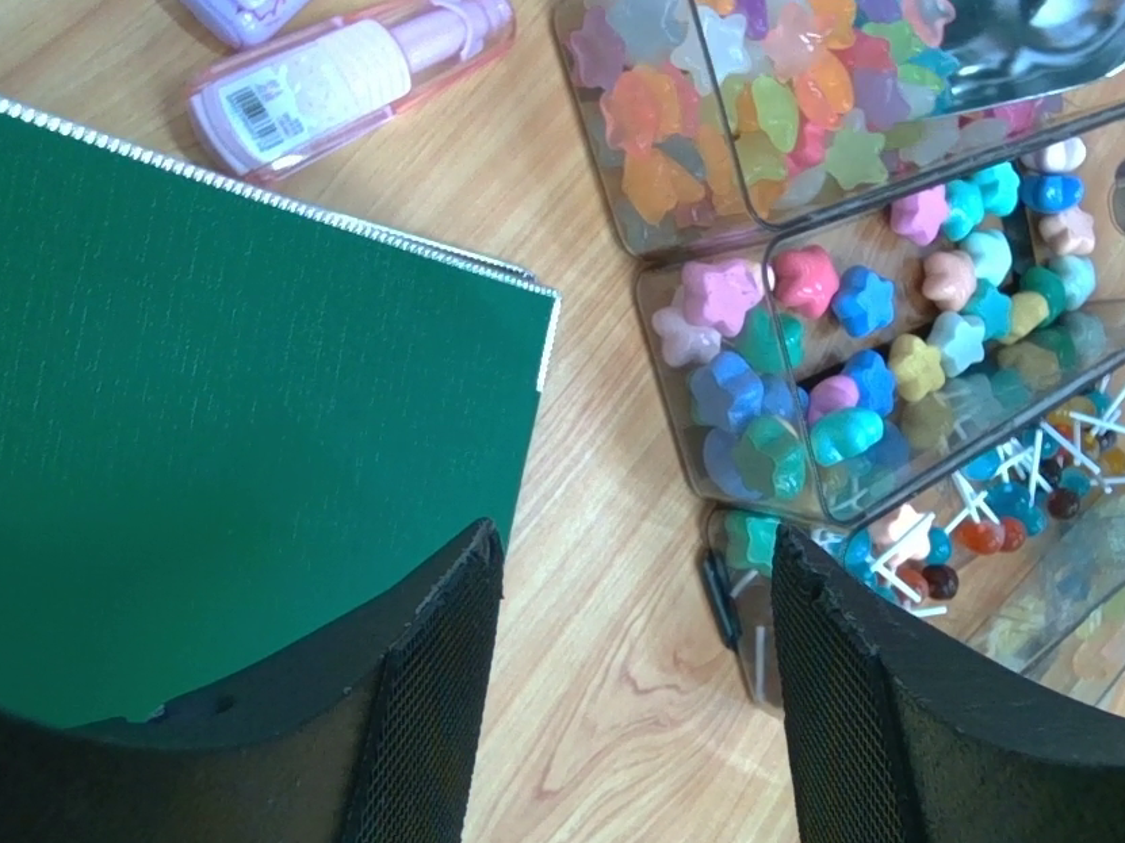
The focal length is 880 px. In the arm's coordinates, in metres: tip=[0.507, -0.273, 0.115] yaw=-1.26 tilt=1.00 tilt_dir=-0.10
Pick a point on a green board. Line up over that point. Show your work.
Green board: pixel (148, 393)
Where the gripper would land: (450, 507)
Offset right in the picture ≈ -0.069 m
Offset up in the picture ≈ 0.026 m
Picture right, in the arm's axes = (cos(yaw), sin(yaw)) = (cos(-1.26), sin(-1.26)) = (0.306, -0.952)
Picture up, in the arm's axes = (-sin(yaw), cos(yaw)) = (0.952, 0.306)
Move = offset right * picture right + offset up * picture up = -0.069 * (0.306, -0.952) + 0.026 * (0.952, 0.306) = (0.004, 0.074) m
Goal = tip + move = (0.507, -0.273) + (0.004, 0.074) = (0.511, -0.199) m
Length of the move = sqrt(0.004^2 + 0.074^2) = 0.074 m
Lined up before the move (within 0.02 m)? 0.074 >= 0.02, so no
